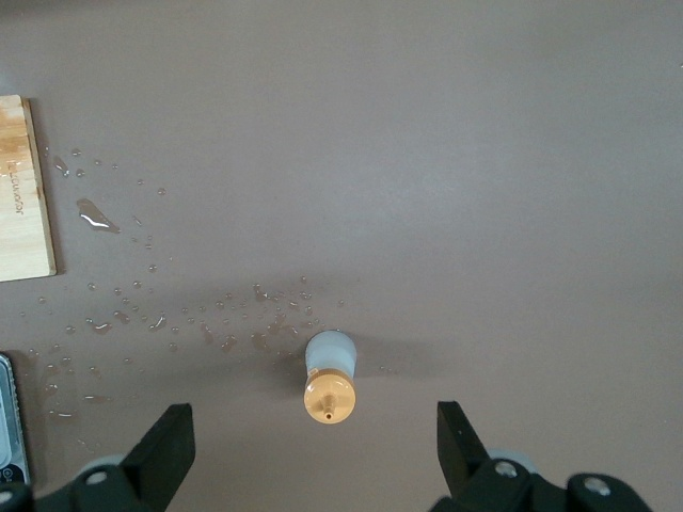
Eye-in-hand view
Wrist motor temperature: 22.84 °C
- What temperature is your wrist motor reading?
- 22.84 °C
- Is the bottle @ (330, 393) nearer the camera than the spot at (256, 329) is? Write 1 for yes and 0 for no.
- 1
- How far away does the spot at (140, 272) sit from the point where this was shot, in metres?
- about 0.569 m
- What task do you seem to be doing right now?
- Possibly reaching for the small container
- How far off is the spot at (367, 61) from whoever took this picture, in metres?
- about 0.557 m
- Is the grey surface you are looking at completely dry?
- No, there are drops of liquid on it.
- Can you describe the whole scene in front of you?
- I see a plain grey surface scattered with drops of clear liquid. A small container with a pale blue body and an orange-yellow top stands between my two black gripper fingers, which show at the bottom of the view. At the left edge there is part of a light wooden board and part of a blue-grey object with a rim.
